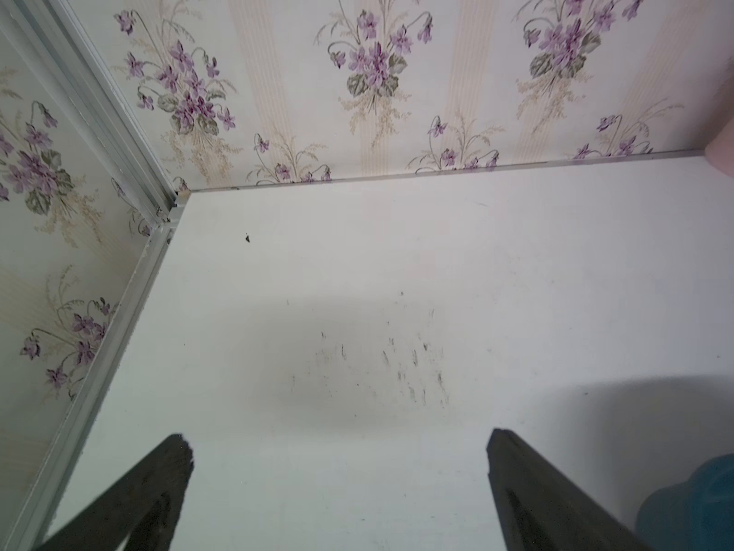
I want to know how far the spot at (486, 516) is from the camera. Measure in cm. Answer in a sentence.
In this image, the depth of the spot at (486, 516) is roughly 21.1 cm.
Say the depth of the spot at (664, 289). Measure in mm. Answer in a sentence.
The depth of the spot at (664, 289) is 308 mm.
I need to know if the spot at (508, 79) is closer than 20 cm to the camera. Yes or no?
No.
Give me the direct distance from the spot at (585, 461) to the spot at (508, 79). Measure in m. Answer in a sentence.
A straight line from the spot at (585, 461) to the spot at (508, 79) would be 0.368 m long.
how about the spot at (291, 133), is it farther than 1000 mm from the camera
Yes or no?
No.
